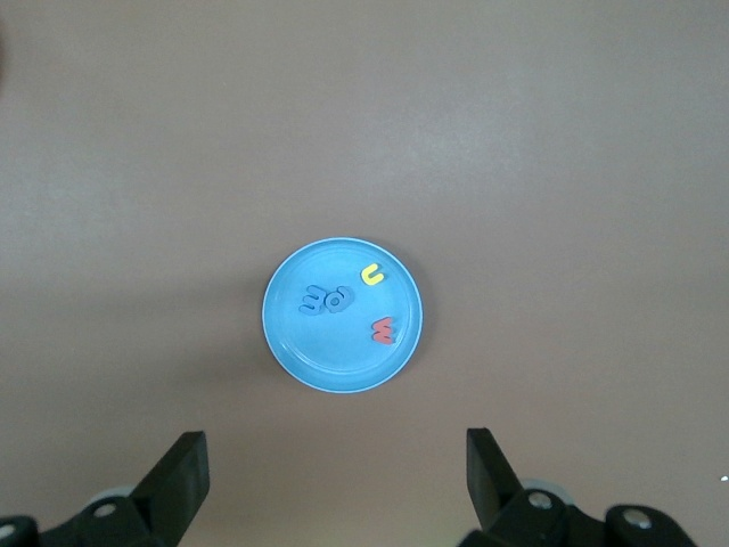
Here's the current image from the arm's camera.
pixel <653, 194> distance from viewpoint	54.2 cm
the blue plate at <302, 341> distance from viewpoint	57.2 cm
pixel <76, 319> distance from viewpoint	57.6 cm
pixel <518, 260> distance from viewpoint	55.8 cm
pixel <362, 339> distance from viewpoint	57.2 cm
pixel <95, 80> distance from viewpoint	52.9 cm
